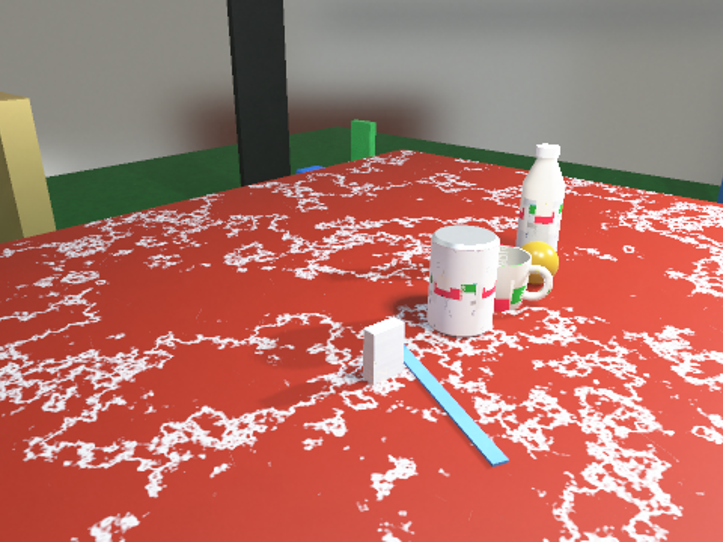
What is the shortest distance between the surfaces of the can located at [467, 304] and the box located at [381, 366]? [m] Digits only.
0.086
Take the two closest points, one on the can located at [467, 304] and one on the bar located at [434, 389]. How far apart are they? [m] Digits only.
0.045
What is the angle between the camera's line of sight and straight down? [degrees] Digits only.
67
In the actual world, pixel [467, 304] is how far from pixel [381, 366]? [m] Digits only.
0.130
